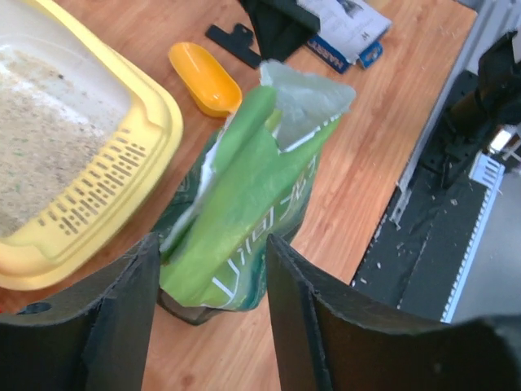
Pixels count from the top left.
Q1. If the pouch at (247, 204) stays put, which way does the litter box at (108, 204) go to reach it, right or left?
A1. right

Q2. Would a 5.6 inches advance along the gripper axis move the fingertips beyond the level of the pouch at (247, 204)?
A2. yes

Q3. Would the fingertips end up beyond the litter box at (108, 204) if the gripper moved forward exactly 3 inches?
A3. no

